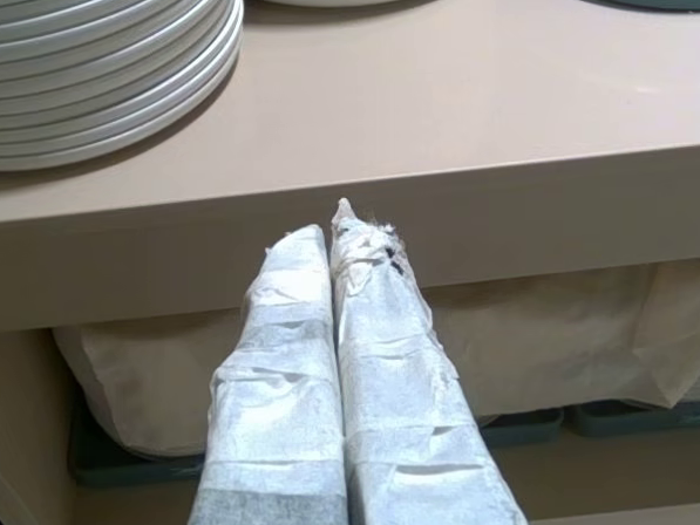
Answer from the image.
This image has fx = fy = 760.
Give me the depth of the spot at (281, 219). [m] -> 0.410 m
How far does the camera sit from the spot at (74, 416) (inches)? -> 32.1 in
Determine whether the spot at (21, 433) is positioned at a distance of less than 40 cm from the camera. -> no
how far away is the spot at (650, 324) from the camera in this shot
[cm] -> 71.3 cm
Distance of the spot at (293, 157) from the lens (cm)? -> 41.7 cm
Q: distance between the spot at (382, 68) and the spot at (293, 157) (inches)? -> 4.0 in
